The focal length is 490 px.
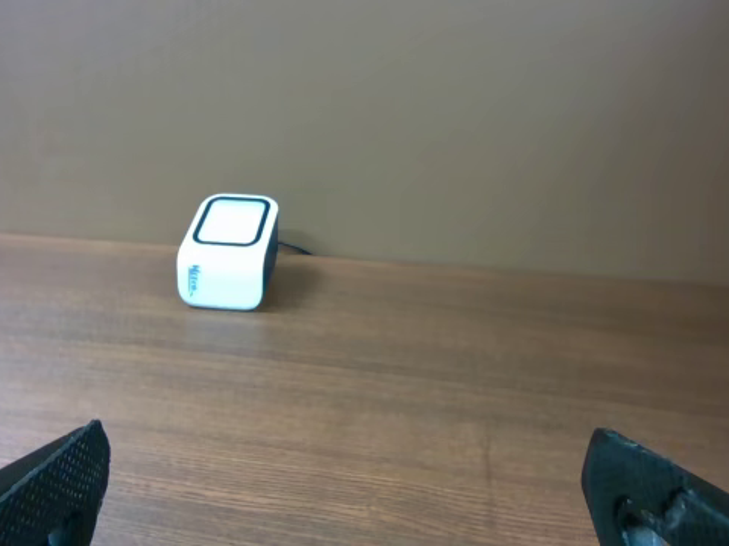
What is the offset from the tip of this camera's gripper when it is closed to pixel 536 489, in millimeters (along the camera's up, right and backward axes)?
(-107, 116, -229)

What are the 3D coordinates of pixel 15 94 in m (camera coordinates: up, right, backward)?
(0.216, -0.423, -0.576)

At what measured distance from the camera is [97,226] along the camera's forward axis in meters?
0.645

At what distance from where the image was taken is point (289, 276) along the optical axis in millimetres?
581

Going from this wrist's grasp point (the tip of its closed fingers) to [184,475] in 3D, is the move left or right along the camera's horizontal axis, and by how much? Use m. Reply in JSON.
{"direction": "left", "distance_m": 0.113}

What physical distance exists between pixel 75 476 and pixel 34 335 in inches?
17.48

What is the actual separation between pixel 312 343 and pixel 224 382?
0.300 feet

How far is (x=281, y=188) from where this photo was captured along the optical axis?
60.4 centimetres

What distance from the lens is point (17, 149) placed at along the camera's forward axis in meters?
0.606

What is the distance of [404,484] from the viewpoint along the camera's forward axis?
32.1 centimetres

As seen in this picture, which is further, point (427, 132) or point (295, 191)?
point (295, 191)

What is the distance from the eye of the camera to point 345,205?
606 mm

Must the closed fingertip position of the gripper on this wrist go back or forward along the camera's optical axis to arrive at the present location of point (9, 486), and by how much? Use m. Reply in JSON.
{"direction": "back", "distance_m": 0.028}

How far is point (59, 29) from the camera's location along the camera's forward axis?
0.540 m

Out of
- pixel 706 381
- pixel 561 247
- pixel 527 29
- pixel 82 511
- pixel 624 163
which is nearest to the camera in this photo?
pixel 82 511

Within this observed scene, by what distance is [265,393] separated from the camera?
0.392m

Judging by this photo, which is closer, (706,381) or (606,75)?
(706,381)

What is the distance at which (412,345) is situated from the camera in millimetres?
469

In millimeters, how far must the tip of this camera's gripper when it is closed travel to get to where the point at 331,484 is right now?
245

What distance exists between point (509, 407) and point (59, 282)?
48.9 centimetres

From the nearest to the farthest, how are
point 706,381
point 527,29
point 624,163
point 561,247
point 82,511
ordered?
point 82,511
point 706,381
point 527,29
point 624,163
point 561,247

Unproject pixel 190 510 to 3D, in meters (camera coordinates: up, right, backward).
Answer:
(-0.143, -0.105, -0.292)

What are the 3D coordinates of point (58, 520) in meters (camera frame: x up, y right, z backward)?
(-0.041, -0.050, -0.079)

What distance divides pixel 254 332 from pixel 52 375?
171mm

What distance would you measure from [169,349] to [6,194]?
40.0 centimetres

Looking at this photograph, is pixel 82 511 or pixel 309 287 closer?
pixel 82 511

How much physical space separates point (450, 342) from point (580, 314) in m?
0.165
